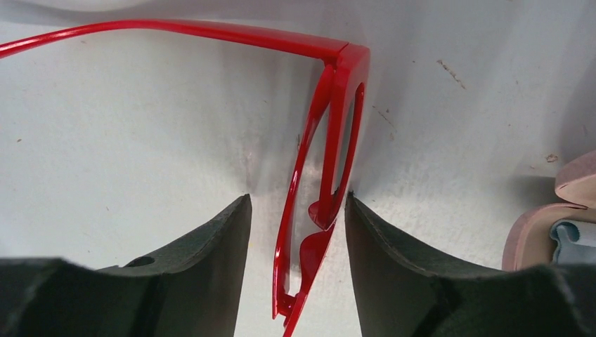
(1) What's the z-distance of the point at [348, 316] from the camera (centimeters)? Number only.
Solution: 20.3
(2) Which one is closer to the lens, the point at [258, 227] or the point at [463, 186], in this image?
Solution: point at [463, 186]
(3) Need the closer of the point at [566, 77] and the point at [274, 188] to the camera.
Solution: point at [566, 77]
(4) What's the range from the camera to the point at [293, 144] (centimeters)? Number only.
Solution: 13.8
